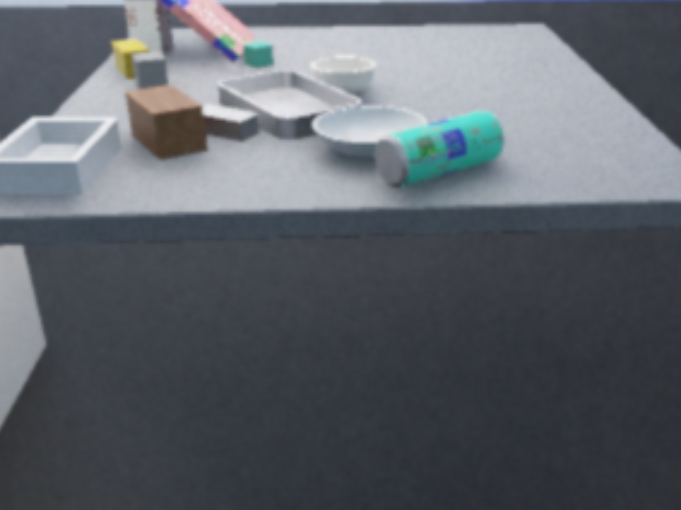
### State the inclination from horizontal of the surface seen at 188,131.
90°.

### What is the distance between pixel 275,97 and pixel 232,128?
15.8 cm.

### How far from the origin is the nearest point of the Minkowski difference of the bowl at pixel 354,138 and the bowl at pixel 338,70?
11.9 cm.

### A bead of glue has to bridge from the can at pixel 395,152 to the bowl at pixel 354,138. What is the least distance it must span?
1.1 cm.

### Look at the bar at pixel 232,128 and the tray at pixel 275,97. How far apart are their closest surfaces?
1.1 cm.

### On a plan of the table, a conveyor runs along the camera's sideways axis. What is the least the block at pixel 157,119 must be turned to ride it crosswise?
29°.

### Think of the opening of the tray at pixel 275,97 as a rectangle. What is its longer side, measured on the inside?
18.1 cm.

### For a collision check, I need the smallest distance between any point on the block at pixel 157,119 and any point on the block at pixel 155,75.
16.0 cm.

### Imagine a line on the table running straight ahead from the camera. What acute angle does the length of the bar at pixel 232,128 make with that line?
57°.

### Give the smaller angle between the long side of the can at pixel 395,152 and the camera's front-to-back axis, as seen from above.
57°.

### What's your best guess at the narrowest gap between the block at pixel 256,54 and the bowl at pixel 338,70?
14.2 cm.

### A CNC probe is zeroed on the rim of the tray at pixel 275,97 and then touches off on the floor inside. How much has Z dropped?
2.2 cm.

